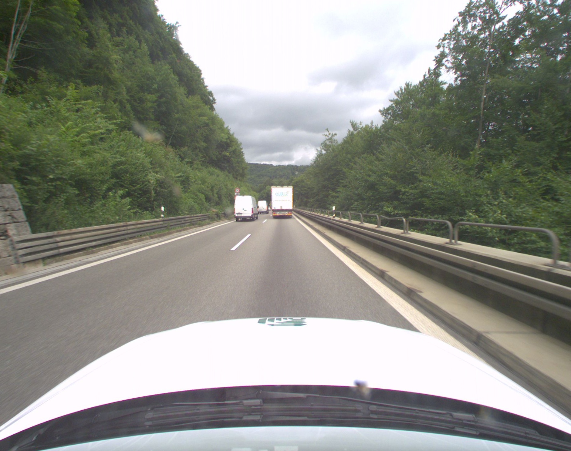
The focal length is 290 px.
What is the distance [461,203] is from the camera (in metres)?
14.6

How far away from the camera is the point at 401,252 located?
265 inches

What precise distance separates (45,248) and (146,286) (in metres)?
4.39

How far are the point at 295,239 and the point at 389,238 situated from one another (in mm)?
6697

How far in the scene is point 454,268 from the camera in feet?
15.5

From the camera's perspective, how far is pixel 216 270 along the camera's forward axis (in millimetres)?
7307

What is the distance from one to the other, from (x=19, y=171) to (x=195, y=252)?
599cm

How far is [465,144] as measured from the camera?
25273 millimetres

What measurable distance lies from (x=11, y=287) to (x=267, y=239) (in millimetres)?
9414

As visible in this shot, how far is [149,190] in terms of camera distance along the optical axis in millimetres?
17143

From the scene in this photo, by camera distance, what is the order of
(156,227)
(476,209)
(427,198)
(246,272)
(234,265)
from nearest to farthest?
(246,272) < (234,265) < (476,209) < (156,227) < (427,198)

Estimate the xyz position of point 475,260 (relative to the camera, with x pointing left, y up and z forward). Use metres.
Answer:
(-2.78, -0.50, 4.44)

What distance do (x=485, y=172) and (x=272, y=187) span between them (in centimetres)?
2255

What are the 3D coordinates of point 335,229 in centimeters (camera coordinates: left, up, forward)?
(-267, -18, 1576)

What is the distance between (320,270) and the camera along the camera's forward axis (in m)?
7.14

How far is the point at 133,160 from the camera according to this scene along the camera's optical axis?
52.6 ft

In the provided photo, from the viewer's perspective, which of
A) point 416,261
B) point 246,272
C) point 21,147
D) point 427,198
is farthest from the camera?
point 427,198

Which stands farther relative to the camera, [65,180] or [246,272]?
[65,180]

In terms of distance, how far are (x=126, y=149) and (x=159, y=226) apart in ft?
19.0

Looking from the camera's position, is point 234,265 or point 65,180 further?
point 65,180

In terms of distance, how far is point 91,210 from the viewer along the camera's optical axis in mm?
13086

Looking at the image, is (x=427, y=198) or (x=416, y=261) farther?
(x=427, y=198)

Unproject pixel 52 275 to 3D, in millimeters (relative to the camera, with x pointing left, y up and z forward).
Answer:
(5436, -1145, 6803)
